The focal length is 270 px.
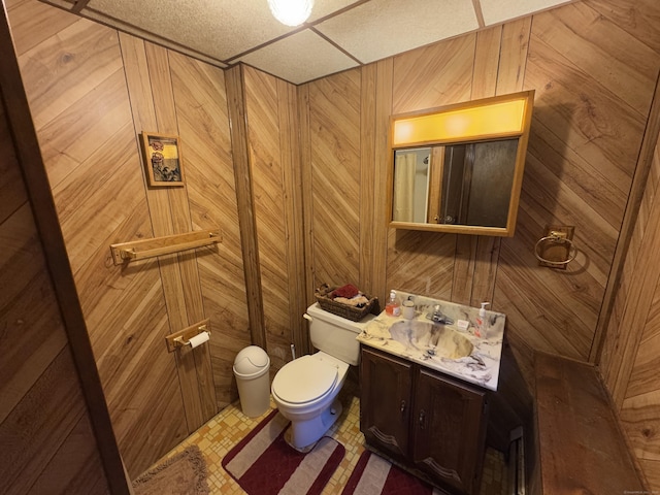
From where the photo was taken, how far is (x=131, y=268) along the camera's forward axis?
1.42 m

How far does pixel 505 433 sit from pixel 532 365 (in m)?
0.49

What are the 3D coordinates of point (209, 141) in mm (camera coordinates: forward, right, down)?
(1687, -746, -656)

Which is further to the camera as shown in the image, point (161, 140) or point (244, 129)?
point (244, 129)

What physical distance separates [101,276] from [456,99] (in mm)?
2025

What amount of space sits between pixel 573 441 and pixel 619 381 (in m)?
0.32

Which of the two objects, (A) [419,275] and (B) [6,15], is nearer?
(B) [6,15]

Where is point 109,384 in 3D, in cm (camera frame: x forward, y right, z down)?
(141, -114, 71)

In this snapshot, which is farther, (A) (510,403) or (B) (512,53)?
(A) (510,403)

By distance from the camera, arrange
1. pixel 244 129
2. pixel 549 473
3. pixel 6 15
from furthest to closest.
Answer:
pixel 244 129, pixel 549 473, pixel 6 15

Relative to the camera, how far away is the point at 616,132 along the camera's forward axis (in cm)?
115

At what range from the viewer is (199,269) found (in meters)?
1.74

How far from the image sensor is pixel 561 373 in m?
1.31

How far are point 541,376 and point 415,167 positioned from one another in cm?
123

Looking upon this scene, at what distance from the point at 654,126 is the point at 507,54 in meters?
0.66

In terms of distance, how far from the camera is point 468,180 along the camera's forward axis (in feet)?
4.67

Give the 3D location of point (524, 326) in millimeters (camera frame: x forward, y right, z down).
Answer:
(1469, 1051, 427)

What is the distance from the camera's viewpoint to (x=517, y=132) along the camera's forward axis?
1.24 metres

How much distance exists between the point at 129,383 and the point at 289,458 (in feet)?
3.39

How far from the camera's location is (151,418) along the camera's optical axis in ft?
5.24

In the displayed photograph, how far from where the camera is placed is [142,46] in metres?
1.35

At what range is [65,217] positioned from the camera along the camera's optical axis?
1.19 m

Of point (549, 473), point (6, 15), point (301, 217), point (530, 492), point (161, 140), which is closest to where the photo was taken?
point (6, 15)
